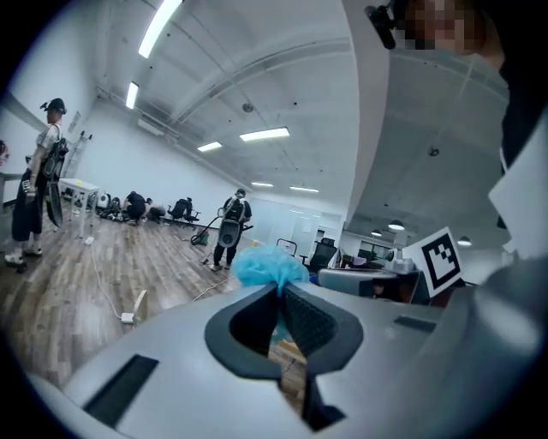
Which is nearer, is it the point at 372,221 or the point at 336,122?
the point at 336,122

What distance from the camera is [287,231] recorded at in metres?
5.845

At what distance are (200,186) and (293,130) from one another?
166.86 inches

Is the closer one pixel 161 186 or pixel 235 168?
pixel 161 186

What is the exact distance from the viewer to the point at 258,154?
4.636 m

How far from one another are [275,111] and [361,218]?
19.696ft

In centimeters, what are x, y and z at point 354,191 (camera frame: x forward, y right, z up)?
(226.1, 150.6, 48.5)

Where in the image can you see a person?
(247,208)

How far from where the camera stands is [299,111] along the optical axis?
238.3 centimetres

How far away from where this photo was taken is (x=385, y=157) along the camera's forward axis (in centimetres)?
248.0

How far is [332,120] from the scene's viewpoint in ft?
7.761

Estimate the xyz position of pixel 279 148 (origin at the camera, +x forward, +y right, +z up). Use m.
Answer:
(3.967, 0.101, 2.243)

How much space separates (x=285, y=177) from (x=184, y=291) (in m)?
5.685

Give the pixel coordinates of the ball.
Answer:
(267, 266)

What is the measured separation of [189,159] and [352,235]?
26.529ft

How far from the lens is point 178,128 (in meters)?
3.160

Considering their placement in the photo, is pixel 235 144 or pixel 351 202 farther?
pixel 235 144

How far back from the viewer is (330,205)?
5461mm

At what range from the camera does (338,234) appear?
5037 millimetres
